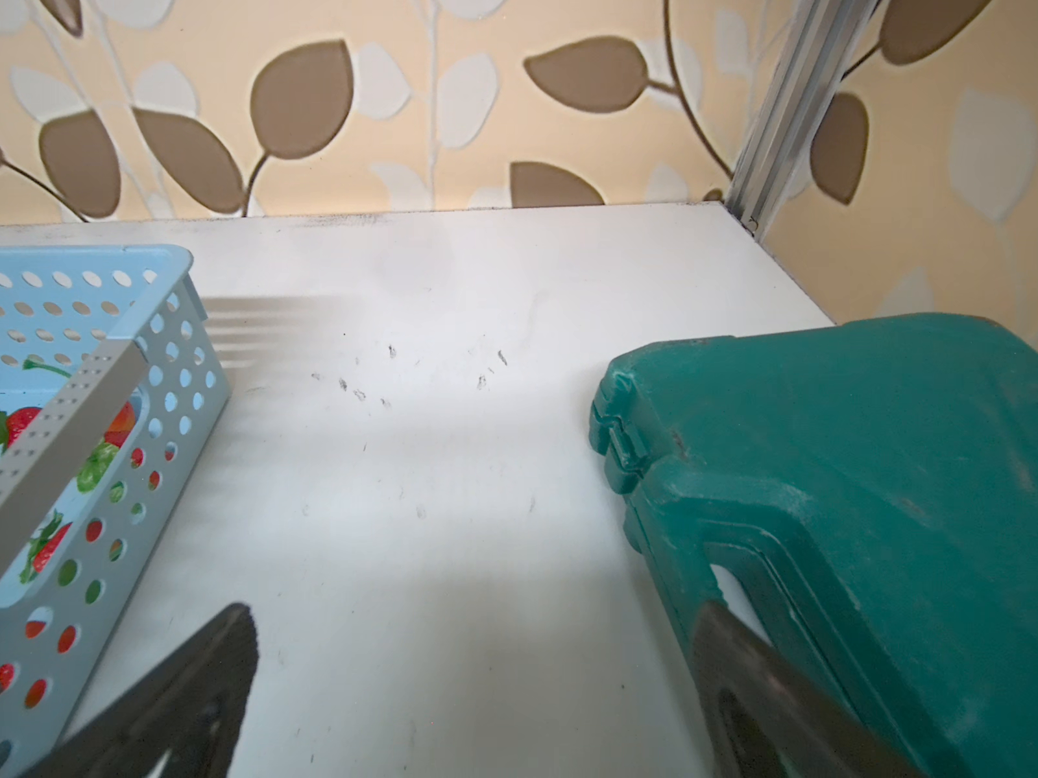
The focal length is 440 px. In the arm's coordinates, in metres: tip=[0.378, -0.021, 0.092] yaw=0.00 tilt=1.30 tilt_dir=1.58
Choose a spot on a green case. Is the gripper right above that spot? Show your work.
Green case: pixel (843, 504)
Going straight down, the gripper lands at: (466, 731)
Error right in the picture ≈ 0.125 m
Error up in the picture ≈ 0.046 m
Picture right, in the arm's axes = (cos(yaw), sin(yaw)) = (cos(0.00), sin(0.00)) = (1.000, 0.000)
Picture up, in the arm's axes = (-sin(yaw), cos(yaw)) = (0.000, 1.000)
Move = error right × picture right + error up × picture up = 0.125 × (1.000, 0.000) + 0.046 × (0.000, 1.000) = (0.125, 0.046) m
Goal = tip + move = (0.378, -0.021) + (0.125, 0.046) = (0.503, 0.025) m
Length of the move = √(0.125² + 0.046²) = 0.133 m
Lined up (within 0.02 m)? 0.133 ≥ 0.02, so no
